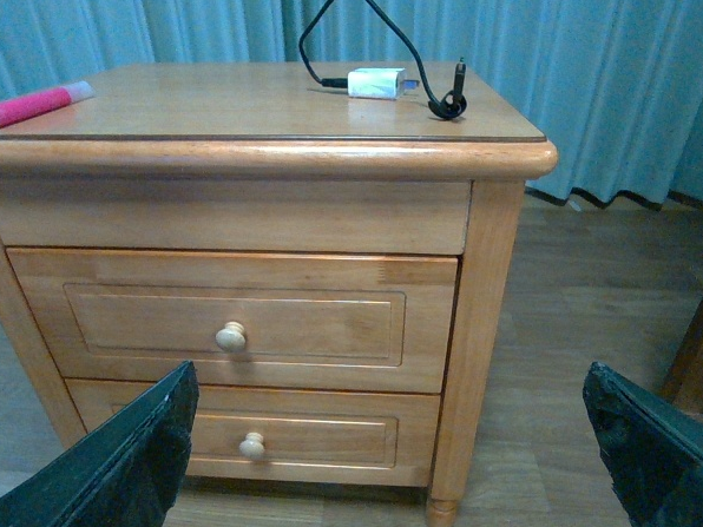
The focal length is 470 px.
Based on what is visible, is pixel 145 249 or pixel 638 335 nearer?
pixel 145 249

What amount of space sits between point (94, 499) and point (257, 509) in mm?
607

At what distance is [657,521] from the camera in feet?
0.264

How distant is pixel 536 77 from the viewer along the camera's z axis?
1219 mm

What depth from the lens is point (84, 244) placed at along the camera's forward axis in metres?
0.374

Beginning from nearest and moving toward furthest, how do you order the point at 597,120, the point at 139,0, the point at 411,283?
the point at 411,283 → the point at 139,0 → the point at 597,120

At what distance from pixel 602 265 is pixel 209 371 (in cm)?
97.7

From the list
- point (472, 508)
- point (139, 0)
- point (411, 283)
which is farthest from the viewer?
point (139, 0)

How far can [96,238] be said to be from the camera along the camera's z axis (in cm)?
36.9

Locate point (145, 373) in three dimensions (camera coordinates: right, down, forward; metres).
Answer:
(-0.196, 0.105, 0.441)

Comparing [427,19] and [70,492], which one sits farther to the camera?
[427,19]

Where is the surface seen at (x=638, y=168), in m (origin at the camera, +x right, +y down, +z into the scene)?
(0.819, -0.273, 1.345)

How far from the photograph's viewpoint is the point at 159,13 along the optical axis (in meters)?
1.102

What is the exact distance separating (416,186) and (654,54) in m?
1.193

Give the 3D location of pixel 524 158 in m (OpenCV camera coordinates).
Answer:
(0.112, -0.068, 0.307)

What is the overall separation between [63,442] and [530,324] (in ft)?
2.536

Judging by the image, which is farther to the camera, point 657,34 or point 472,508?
point 657,34

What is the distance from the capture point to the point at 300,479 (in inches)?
20.30

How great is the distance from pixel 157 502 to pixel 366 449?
1.423ft

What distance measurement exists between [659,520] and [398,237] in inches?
11.05

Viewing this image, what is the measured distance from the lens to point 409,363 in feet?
1.372

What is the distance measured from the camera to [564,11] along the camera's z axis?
1.132 metres

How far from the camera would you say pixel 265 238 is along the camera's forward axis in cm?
36.1
